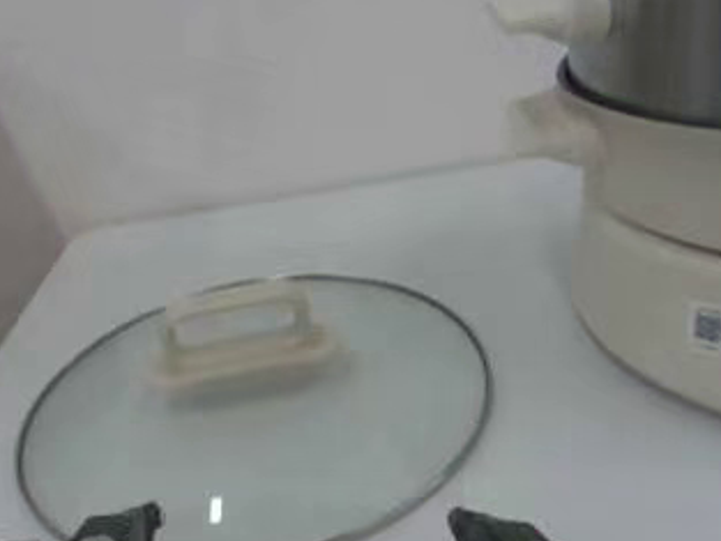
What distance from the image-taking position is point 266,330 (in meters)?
0.43

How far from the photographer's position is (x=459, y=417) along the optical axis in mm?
405

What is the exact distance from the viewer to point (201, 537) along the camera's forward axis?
34.2cm

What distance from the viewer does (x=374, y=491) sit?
36.0 centimetres

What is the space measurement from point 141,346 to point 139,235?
8.65 inches

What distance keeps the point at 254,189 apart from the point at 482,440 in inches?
16.18

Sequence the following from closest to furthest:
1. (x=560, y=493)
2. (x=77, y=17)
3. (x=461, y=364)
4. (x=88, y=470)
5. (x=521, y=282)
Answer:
(x=560, y=493), (x=88, y=470), (x=461, y=364), (x=521, y=282), (x=77, y=17)

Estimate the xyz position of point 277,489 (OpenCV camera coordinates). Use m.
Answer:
(-0.041, 0.108, 0.367)

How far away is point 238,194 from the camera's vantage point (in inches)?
28.76

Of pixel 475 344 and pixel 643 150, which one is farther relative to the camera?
pixel 475 344

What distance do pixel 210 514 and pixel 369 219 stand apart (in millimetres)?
350

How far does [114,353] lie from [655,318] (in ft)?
1.09

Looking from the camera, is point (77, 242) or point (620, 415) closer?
point (620, 415)

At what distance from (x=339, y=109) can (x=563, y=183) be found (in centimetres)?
20.6

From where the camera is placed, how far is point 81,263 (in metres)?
0.66

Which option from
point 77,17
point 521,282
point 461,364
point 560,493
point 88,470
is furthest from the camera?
point 77,17

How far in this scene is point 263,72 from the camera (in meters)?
0.68

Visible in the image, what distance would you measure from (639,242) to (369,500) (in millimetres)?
180

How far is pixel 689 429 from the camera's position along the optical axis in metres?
0.38

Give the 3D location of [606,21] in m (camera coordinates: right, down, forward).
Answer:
(0.107, -0.108, 0.355)

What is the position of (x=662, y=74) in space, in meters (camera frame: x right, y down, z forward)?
(0.124, -0.080, 0.336)

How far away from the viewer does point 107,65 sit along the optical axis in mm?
670

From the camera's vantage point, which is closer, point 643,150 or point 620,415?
point 643,150
